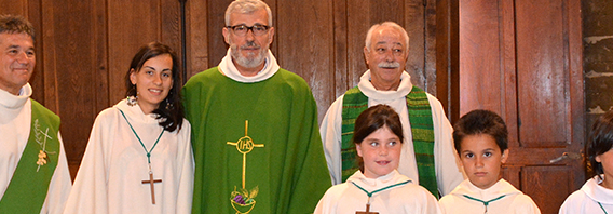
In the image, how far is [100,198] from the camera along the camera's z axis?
3029 millimetres

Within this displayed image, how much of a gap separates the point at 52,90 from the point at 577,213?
3824mm

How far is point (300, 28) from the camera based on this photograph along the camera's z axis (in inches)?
182

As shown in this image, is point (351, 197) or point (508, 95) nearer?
point (351, 197)

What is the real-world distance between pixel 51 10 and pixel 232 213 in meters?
2.58

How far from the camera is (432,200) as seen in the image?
2.69 meters

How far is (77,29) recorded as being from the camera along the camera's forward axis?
190 inches

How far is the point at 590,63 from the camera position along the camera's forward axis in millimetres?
5427

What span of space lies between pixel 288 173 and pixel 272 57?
2.11 ft

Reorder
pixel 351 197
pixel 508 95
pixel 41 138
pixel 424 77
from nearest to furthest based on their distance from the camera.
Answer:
pixel 351 197
pixel 41 138
pixel 424 77
pixel 508 95

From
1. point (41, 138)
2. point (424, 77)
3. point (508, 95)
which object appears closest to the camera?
point (41, 138)

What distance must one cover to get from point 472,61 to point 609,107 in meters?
1.19

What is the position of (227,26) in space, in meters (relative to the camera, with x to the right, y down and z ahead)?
(-0.42, -0.43, 3.34)

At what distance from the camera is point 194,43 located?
4.72 metres

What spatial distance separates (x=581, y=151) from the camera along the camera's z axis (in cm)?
541

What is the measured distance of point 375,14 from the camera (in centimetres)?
456

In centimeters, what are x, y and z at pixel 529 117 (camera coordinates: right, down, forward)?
(195, 9, 552)

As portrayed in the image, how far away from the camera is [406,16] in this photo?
14.8 ft

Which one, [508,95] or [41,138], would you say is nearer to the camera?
[41,138]

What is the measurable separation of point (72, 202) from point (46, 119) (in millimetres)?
550

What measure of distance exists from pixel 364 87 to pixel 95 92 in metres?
2.27

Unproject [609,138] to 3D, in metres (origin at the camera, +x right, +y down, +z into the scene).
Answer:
(1.39, 0.15, 2.90)

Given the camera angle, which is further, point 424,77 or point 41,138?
point 424,77
